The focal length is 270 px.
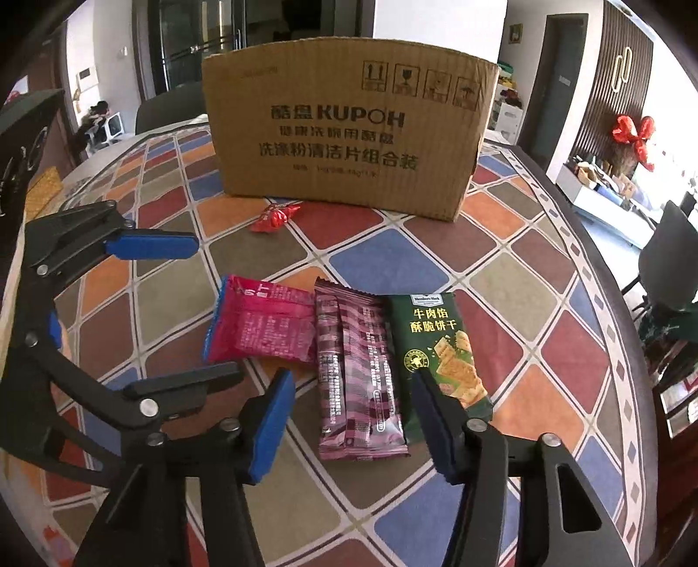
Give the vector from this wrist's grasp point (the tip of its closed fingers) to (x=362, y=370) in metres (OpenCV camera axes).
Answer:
(0.004, -0.002, -0.001)

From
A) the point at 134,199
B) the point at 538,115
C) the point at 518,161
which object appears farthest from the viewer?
the point at 538,115

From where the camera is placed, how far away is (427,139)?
0.168 meters

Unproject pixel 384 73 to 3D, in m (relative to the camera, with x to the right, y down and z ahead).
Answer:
(0.021, -0.153, 0.132)

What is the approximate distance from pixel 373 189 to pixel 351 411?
0.582 feet

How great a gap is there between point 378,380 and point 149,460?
107 mm

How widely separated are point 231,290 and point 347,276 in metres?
0.079

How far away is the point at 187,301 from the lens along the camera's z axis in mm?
167

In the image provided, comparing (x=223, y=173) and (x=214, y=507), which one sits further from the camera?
(x=223, y=173)

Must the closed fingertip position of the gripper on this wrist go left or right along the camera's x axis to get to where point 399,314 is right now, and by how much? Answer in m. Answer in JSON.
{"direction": "right", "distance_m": 0.025}

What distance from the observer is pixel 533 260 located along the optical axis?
8.26 inches

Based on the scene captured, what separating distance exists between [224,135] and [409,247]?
190 millimetres

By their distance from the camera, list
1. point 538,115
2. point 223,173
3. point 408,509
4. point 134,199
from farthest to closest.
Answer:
point 538,115, point 134,199, point 223,173, point 408,509

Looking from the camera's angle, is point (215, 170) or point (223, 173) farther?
point (215, 170)

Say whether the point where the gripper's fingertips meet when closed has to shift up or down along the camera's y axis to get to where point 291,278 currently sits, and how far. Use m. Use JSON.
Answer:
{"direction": "up", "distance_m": 0.052}

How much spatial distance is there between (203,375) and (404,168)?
19.5 cm

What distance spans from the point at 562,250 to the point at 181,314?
362mm

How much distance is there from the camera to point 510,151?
417mm

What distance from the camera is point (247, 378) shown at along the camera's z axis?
13.8cm

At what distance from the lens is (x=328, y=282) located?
6.20 inches

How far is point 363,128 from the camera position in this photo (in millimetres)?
170

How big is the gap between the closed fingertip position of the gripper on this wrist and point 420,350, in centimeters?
3.8

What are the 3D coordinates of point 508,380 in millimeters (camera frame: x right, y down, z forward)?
(96, 50, 142)

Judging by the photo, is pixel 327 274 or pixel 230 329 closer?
pixel 230 329

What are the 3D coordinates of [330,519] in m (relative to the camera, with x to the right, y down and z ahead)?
(-0.010, 0.104, 0.096)

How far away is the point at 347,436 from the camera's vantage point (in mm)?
106

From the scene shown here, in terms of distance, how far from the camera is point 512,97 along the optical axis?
2158mm
